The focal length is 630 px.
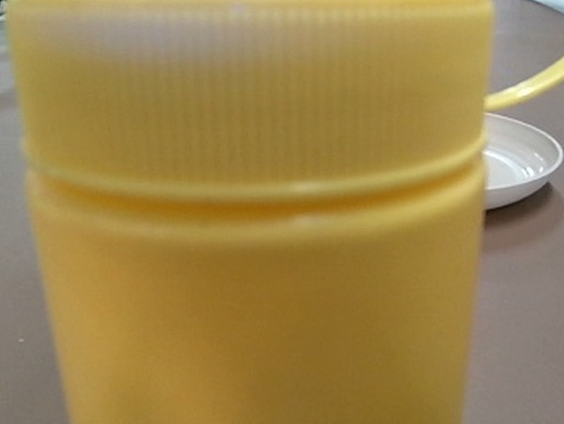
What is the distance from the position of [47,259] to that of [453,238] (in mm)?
53

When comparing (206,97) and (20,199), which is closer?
(206,97)

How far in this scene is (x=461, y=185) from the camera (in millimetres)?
80

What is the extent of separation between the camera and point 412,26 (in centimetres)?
6.9

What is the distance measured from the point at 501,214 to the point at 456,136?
13.30 inches

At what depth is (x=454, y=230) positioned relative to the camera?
0.080 m

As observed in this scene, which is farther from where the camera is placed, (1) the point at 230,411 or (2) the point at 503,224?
(2) the point at 503,224

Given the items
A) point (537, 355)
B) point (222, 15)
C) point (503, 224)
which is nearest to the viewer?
point (222, 15)

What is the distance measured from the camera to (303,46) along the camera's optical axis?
67 mm

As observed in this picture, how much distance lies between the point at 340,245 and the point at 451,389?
0.116 ft

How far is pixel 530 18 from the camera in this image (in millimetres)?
1208

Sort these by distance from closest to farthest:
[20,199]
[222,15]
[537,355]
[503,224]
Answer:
[222,15]
[537,355]
[503,224]
[20,199]

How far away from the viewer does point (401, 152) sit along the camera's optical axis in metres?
0.074

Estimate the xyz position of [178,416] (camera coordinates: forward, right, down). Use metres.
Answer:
(0.080, -0.013, 0.026)

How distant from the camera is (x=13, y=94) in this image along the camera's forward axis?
0.724 metres

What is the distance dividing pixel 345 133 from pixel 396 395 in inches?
1.45

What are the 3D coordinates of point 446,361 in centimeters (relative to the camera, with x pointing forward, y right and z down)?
(8.8, 2.4, 2.2)

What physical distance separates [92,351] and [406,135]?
4.9 cm

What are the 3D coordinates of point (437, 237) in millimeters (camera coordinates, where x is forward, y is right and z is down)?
(78, 20, 3)

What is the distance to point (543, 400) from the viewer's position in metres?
0.236

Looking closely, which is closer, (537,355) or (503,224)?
(537,355)

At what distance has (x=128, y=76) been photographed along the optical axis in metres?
0.069
